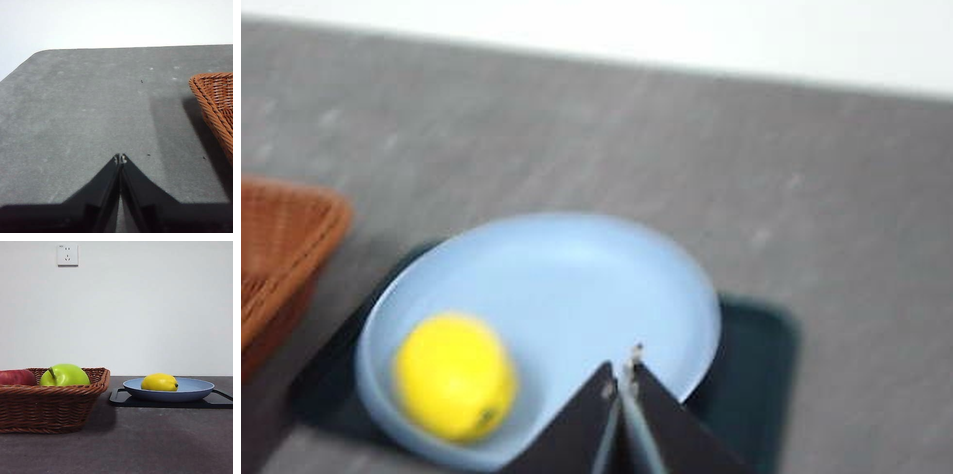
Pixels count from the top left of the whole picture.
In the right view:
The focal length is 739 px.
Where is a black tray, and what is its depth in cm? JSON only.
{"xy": [748, 372], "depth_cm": 42.2}
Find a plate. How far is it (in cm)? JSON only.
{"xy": [577, 290], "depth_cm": 46.8}
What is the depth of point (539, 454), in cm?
9.4
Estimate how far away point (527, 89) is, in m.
0.725
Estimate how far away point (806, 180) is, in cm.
59.3
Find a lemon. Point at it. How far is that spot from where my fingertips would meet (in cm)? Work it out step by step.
Where the fingertips would meet: at (620, 380), depth ≈ 13.4 cm
Lemon: at (457, 376), depth ≈ 35.4 cm
Forward = object depth − fingertip depth = 35.4 − 13.4 = 22.0 cm
Right of the fingertips ≈ -7.8 cm
Down from the fingertips ≈ 4.0 cm
Straight-line distance = √(forward² + right² + down²) = √(22.0² + (-7.8)² + 4.0²) = 23.7 cm
